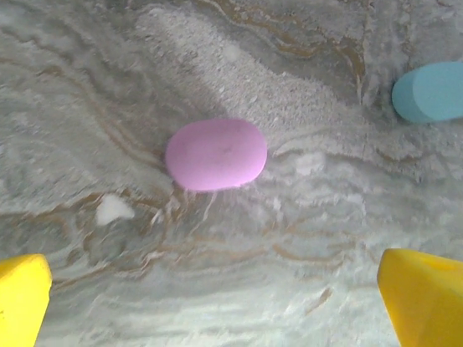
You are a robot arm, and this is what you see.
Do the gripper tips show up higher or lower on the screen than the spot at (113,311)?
The gripper tips are higher in the image.
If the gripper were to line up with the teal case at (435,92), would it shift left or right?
I'm going with right.
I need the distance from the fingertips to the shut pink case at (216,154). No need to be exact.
The gap is 10 centimeters.
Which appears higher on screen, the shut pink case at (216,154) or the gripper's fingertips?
In the image, the shut pink case at (216,154) appears higher than the gripper's fingertips.
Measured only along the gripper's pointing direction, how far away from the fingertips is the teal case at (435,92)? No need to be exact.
Still 15 centimeters.
